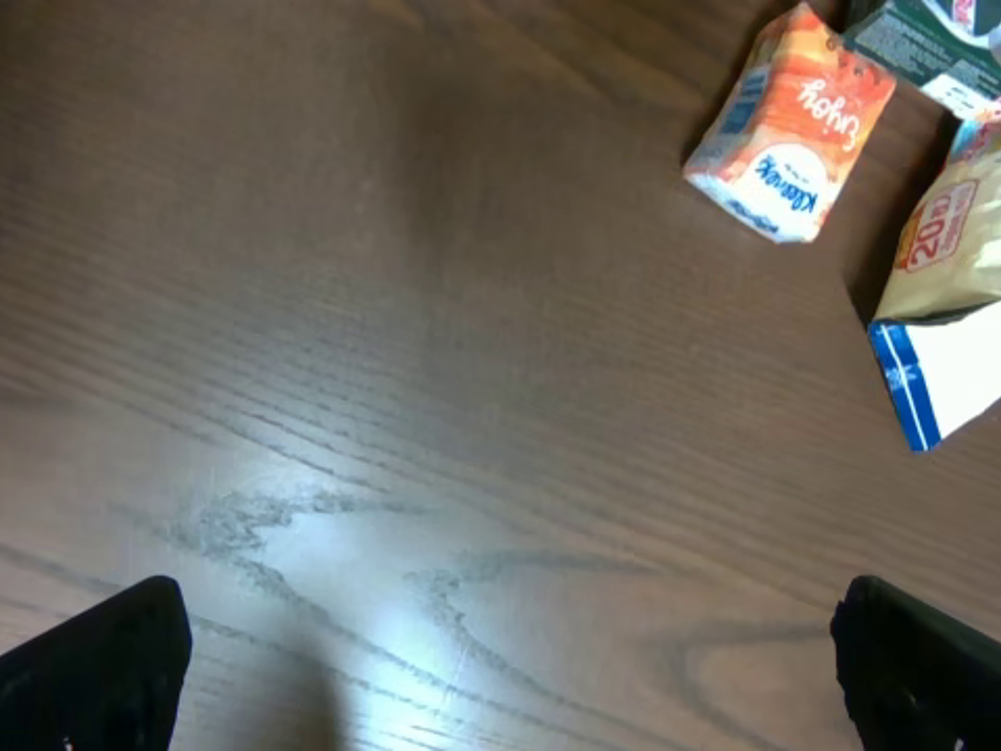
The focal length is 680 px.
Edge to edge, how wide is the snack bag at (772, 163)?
about 0.052 m
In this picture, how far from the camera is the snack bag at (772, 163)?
about 0.247 m
